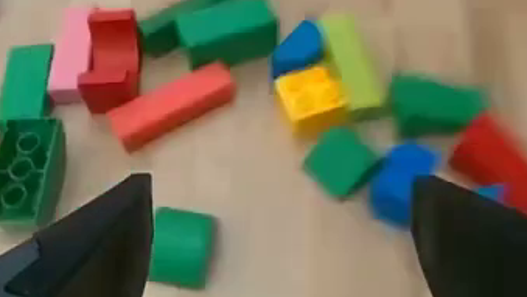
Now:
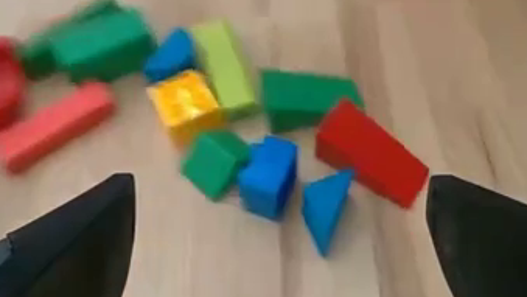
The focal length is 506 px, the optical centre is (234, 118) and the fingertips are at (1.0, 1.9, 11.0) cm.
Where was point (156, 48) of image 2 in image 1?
[281, 38]
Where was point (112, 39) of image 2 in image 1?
[238, 24]
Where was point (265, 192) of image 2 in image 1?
[404, 199]
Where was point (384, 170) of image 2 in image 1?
[526, 192]
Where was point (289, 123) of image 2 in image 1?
[419, 131]
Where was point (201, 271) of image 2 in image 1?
[324, 272]
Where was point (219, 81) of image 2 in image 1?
[347, 79]
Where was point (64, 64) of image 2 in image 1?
[187, 44]
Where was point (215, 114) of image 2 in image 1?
[340, 112]
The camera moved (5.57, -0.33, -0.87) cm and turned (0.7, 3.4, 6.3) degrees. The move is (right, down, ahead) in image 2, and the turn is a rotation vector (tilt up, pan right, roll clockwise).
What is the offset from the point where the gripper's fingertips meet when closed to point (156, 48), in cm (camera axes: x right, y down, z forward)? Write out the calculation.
Match in image 1: (281, 38)
Lens distortion: small
Without the rotation = (281, 38) rotated by (-0.7, -3.4, -6.3) degrees = (242, 42)
Disparity in x = 242 − 156 = 86 px
Pixels from centre = 242 − 234 = 8 px
Depth = (focal length × move right − pixels from centre × move ahead) / disparity = (506 × 5.57 − 8 × (-0.87)) / 86 = (2818.42 − (-6.96)) / 86 = 2825.38 / 86 = 32.9 cm
Right of the camera = (x − centre x) × depth / focal length = (156 − 234) × 32.9 / 506 = -5.1 cm
Down from the camera = (y − centre y) × depth / focal length = (48 − 118) × 32.9 / 506 = -4.6 cm
Offset = (right, down, depth) − fingertips = (-5.1, -4.6, 32.9) − (1.0, 1.9, 11.0) = (-6.1, -6.5, 21.9) cm
Would closing now pinch that exact spot? no
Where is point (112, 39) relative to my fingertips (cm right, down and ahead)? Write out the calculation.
Match in image 1: (238, 24)
Lens distortion: small
Without the rotation = (238, 24) rotated by (-0.7, -3.4, -6.3) degrees = (198, 32)
Disparity in x = 198 − 112 = 86 px
Pixels from centre = 198 − 234 = -36 px
Depth = (focal length × move right − pixels from centre × move ahead) / disparity = (506 × 5.57 − (-36) × (-0.87)) / 86 = (2818.42 − 31.32) / 86 = 2787.1 / 86 = 32.4 cm
Right of the camera = (x − centre x) × depth / focal length = (112 − 234) × 32.4 / 506 = -7.8 cm
Down from the camera = (y − centre y) × depth / focal length = (39 − 118) × 32.4 / 506 = -5.1 cm
Offset = (right, down, depth) − fingertips = (-7.8, -5.1, 32.4) − (1.0, 1.9, 11.0) = (-8.8, -7.0, 21.4) cm
Would closing now pinch that exact spot? no
